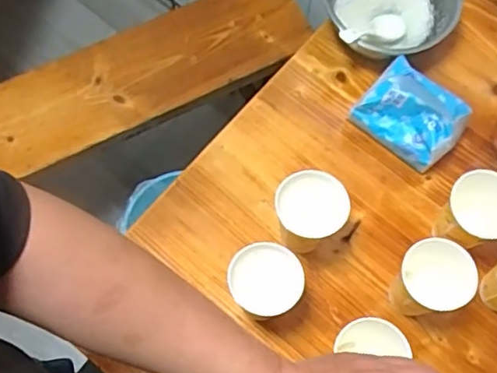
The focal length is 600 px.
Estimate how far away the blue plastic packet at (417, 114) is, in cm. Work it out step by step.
Opposite edges: (372, 84), (454, 146)
Actual size: about 13.0 cm
Size in the image = sqrt((454 - 372)^2 + (146 - 84)^2) = 103 px
Distance from the camera = focal length * actual size / size in the image = 600 * 13.0 / 103 = 75.7 cm
